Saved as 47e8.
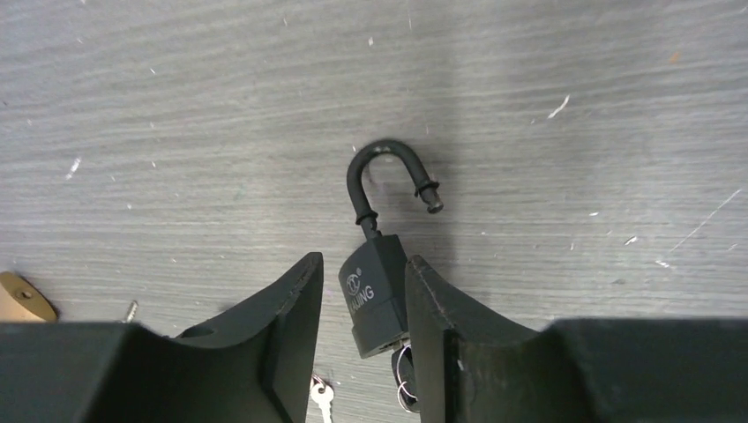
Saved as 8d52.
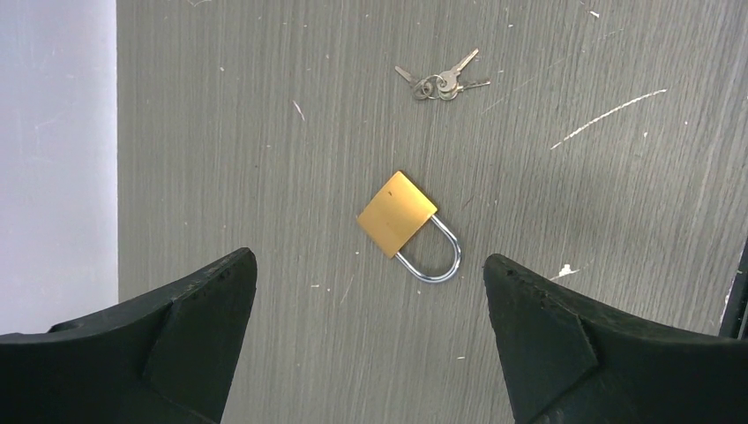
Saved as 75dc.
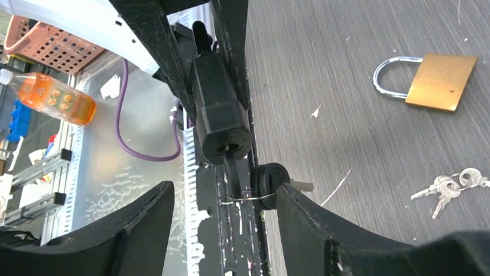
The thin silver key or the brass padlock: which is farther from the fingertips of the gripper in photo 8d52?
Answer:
thin silver key
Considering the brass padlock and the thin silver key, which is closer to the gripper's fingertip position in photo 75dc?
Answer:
thin silver key
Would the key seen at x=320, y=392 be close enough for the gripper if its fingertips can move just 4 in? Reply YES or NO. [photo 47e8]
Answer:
NO
